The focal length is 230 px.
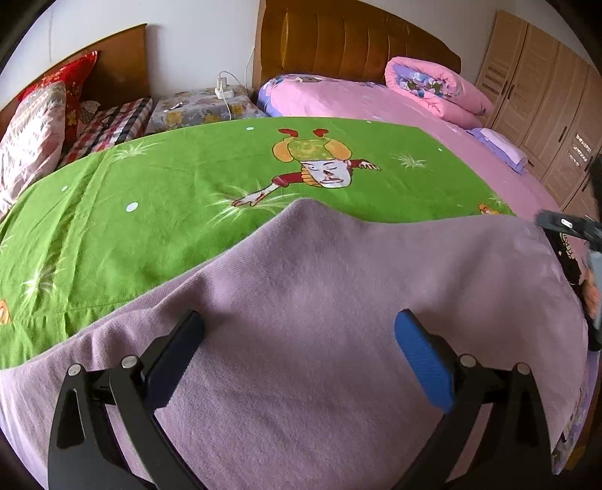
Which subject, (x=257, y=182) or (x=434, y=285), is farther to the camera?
(x=257, y=182)

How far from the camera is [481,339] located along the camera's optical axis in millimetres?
117

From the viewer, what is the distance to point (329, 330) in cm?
11.5

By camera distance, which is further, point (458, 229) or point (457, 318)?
point (458, 229)

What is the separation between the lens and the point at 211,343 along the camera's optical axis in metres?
0.103

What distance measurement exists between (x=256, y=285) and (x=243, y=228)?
0.058 meters

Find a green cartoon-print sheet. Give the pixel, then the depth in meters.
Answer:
(158,189), 0.182 meters

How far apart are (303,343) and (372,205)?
0.143 metres

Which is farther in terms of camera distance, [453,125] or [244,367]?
[453,125]

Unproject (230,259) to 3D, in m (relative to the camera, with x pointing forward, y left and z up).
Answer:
(0.125, 0.038, -0.007)

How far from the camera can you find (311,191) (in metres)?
0.204

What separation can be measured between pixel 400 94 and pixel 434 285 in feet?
4.639

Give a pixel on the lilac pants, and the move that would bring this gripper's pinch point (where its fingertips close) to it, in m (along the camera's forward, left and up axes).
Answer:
(309,287), offset (-0.003, -0.006, 0.013)

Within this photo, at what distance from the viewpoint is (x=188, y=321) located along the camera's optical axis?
93 millimetres

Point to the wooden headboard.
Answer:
[350,42]

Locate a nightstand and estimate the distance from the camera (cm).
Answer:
(203, 107), 80.5 cm

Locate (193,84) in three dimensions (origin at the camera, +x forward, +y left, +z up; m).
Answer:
(0.970, 0.590, 0.908)

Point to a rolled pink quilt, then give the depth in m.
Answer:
[437, 87], 0.851 m

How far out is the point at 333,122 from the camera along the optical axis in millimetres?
330

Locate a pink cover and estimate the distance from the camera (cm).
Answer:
(452, 118), 92.0 cm

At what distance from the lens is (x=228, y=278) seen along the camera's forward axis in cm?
12.0

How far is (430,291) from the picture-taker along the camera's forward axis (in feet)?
0.445

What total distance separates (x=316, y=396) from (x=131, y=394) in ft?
0.268
